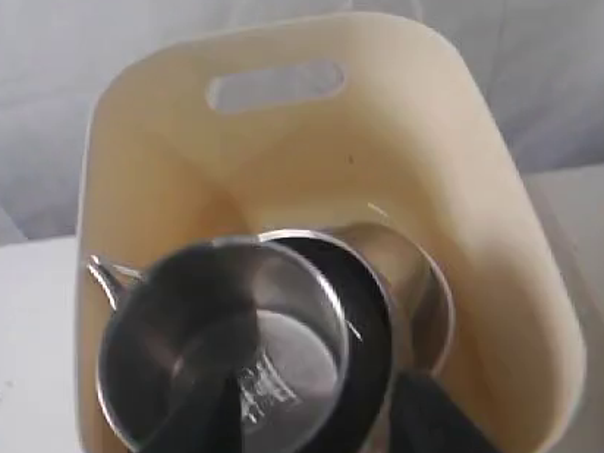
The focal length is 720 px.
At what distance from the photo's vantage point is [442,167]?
38.2 cm

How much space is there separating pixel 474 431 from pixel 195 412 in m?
0.037

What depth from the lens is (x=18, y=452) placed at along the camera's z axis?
1.315ft

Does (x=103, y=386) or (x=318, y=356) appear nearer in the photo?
(x=103, y=386)

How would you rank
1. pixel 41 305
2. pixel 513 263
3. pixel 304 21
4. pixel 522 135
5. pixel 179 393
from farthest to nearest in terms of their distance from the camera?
pixel 522 135, pixel 41 305, pixel 304 21, pixel 513 263, pixel 179 393

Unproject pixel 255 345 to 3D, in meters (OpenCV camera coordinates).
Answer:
(-0.017, 0.044, 0.267)

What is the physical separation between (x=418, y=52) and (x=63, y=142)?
0.903ft

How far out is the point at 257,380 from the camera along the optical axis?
26.0 cm

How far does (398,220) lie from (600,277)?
0.123 metres

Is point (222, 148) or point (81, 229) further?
point (222, 148)

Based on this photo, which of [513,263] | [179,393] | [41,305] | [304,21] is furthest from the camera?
[41,305]

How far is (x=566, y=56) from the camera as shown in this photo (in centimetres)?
48.7

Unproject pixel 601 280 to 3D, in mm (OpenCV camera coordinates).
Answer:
(176, 32, 423)

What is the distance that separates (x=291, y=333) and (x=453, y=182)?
143mm

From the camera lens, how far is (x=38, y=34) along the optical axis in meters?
0.444

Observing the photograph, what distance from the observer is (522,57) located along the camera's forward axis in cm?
48.6

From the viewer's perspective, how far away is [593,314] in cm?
41.2

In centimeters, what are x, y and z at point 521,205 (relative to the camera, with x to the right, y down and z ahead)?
(8.7, -0.8, 28.7)

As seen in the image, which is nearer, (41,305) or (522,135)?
(41,305)

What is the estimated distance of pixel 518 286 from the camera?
0.961 ft

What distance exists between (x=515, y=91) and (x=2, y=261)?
36.9 centimetres

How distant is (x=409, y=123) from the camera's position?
39.8 cm

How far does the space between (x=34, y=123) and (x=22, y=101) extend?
0.020 m
